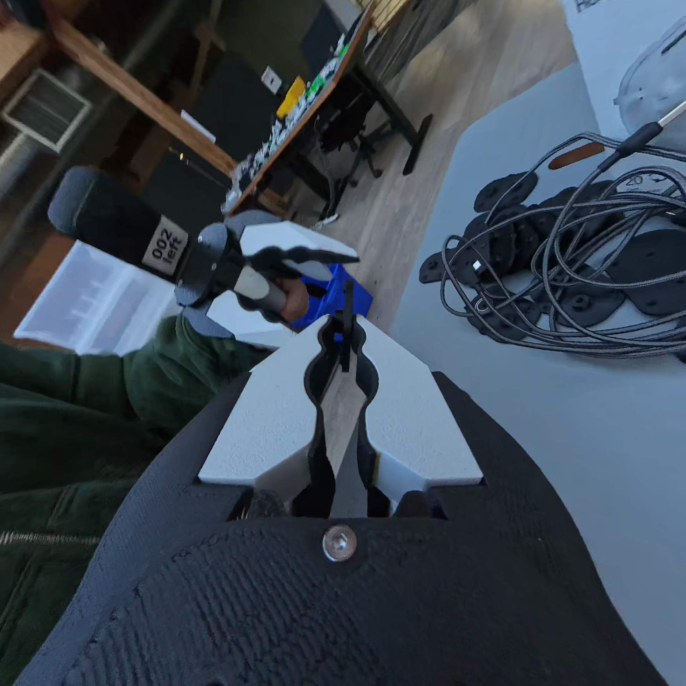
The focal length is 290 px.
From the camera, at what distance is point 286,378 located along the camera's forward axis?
0.307ft

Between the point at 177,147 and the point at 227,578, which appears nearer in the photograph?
the point at 227,578

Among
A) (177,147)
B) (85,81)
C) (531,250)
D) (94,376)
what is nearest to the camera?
(531,250)

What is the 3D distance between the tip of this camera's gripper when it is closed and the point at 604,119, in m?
0.221

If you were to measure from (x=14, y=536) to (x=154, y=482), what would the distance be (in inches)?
11.08

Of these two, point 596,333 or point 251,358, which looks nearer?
point 596,333

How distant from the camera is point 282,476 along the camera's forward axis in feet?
0.220

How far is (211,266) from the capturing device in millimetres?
221

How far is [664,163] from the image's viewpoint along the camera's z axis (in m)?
0.197

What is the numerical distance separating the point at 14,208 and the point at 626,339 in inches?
202.86

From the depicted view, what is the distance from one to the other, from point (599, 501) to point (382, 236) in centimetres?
204.9

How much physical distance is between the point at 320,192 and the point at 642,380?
336.8 cm

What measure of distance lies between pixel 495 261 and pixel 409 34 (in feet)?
17.654

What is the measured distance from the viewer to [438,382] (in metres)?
0.091

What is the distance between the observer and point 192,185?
440.0 centimetres

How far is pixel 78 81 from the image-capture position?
323.8 centimetres

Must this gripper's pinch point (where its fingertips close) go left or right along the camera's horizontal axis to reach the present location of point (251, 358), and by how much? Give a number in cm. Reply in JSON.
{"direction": "left", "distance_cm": 9.4}

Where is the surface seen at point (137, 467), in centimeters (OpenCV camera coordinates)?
(-21.8, 13.3, 30.6)

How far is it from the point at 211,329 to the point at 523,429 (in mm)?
251

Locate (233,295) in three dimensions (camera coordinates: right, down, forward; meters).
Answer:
(-0.077, -0.033, 0.203)

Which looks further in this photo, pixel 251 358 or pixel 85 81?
pixel 85 81

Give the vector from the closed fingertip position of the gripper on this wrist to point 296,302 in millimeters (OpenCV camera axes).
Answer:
(-43, -25, 116)

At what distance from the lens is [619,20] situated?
0.147 meters

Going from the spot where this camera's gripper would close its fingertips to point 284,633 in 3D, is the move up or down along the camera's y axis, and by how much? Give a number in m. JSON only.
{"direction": "down", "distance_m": 0.055}

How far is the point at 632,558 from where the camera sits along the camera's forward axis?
0.533 ft

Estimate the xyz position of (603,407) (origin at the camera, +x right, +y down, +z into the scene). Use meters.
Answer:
(0.181, 0.045, 0.199)

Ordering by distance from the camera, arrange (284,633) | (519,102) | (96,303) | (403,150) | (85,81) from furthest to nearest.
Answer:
(85,81) > (403,150) > (96,303) > (519,102) > (284,633)
